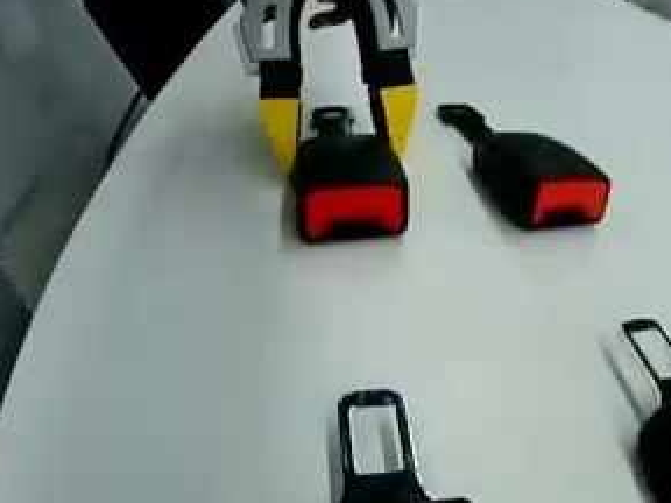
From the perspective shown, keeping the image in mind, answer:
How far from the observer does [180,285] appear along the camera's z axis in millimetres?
220

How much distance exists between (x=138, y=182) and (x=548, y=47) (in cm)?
50.7

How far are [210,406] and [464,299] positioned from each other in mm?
112

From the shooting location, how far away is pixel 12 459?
152 millimetres

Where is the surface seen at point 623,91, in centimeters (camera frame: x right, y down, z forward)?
(28.8, -18.7, 44.2)

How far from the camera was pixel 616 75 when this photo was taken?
1.602ft

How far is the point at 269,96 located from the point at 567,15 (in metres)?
0.80

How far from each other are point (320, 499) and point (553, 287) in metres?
0.14

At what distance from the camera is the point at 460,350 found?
0.597ft

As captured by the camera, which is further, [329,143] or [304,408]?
[329,143]

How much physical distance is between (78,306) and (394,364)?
15.3 centimetres

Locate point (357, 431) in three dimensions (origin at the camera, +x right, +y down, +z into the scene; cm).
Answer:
(0.7, 5.9, 15.4)

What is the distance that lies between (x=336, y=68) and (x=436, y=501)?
414 mm

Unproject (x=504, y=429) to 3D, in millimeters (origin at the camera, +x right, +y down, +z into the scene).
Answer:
(58, 59, 154)

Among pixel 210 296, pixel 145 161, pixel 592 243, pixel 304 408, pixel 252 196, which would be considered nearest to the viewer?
pixel 304 408

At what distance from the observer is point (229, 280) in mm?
219

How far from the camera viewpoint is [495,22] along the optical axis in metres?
0.65

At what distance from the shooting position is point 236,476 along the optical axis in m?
0.15

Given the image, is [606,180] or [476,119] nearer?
[606,180]

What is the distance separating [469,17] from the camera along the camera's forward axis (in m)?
0.66

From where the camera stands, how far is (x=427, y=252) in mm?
228

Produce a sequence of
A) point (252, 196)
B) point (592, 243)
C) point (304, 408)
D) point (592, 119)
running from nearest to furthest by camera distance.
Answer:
point (304, 408), point (592, 243), point (252, 196), point (592, 119)

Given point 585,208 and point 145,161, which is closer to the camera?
point 585,208
